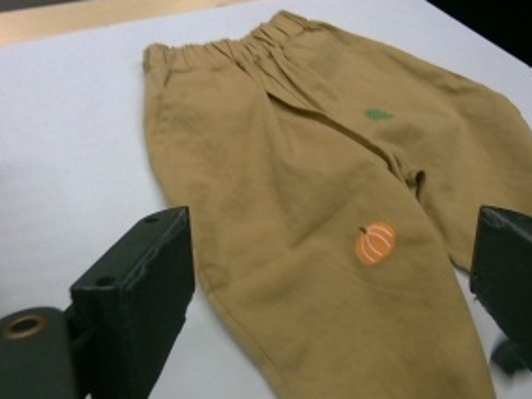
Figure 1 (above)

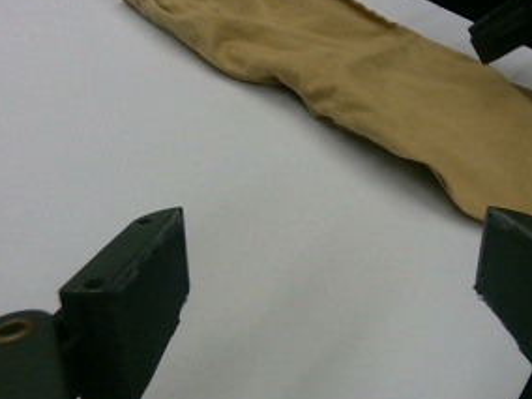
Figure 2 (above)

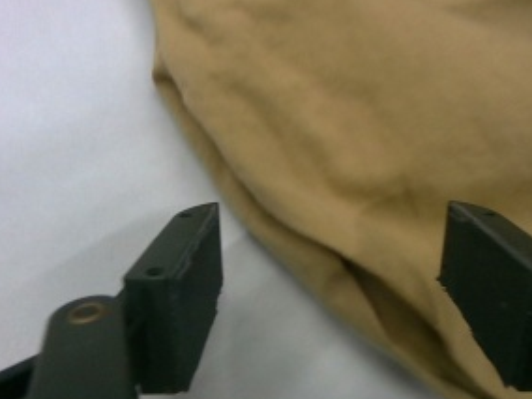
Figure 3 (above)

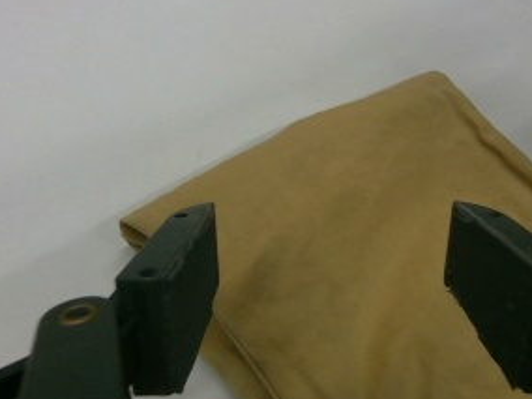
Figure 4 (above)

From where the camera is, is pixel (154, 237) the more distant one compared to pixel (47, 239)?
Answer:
no
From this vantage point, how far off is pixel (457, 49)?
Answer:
10.4 in
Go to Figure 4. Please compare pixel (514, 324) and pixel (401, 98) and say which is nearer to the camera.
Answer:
pixel (514, 324)
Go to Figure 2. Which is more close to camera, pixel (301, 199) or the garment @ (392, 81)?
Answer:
pixel (301, 199)
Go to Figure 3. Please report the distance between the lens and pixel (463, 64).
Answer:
5.3 in
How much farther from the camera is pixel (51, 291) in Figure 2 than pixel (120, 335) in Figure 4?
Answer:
5.2 in
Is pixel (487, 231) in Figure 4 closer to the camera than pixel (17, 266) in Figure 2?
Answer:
yes
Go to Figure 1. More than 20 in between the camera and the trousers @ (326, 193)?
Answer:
no
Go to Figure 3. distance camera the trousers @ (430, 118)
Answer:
5.1 in
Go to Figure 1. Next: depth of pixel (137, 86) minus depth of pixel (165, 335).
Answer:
11.0 in
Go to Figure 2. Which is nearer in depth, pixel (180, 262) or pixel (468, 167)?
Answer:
pixel (180, 262)
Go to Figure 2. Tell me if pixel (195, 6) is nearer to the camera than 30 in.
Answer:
yes
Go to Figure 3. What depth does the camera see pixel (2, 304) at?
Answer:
4.4 in
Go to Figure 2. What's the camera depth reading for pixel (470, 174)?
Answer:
10.3 in
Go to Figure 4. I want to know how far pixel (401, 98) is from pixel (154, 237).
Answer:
6.3 in
